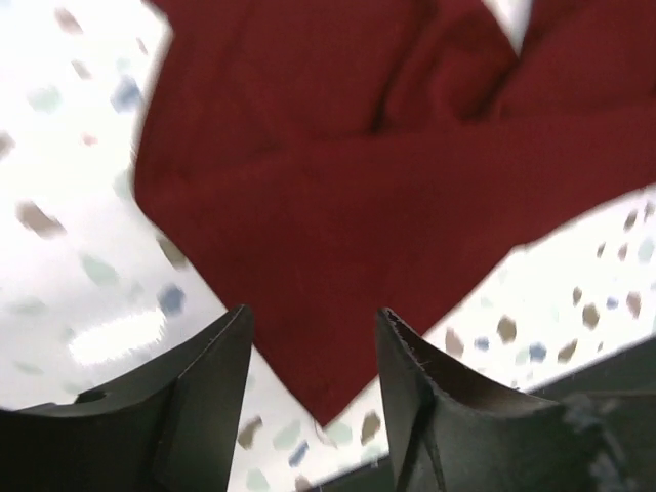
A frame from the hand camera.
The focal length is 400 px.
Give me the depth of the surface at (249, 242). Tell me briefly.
The surface at (249, 242) has a depth from the camera of 20.8 centimeters.
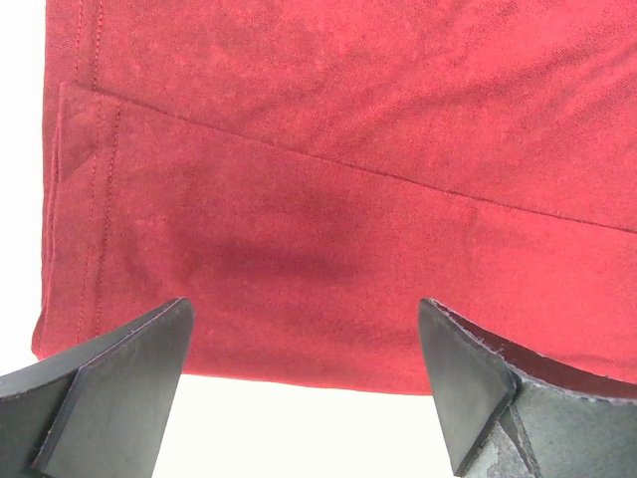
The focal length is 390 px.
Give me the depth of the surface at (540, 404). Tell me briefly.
The surface at (540, 404) has a depth from the camera of 6.6 centimeters.
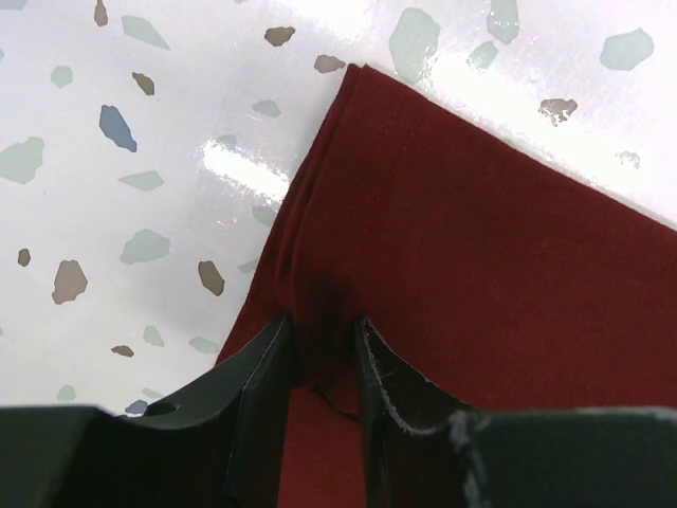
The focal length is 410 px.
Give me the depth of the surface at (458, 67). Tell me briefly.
The surface at (458, 67) has a depth from the camera of 12.0 centimeters.
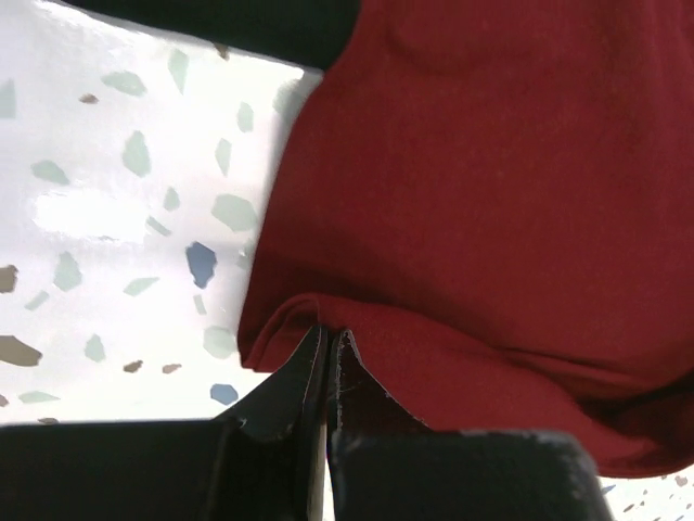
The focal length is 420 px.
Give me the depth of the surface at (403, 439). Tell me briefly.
The surface at (403, 439) has a depth from the camera of 3.3 centimeters.
